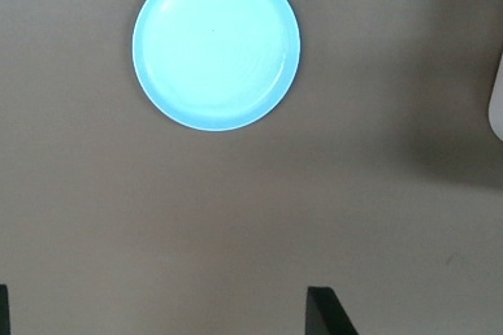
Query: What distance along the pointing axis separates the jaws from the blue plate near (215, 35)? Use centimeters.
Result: 41.7
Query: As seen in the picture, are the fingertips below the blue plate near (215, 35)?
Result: yes
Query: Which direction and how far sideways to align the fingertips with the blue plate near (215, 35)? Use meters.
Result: 0.039 to the right
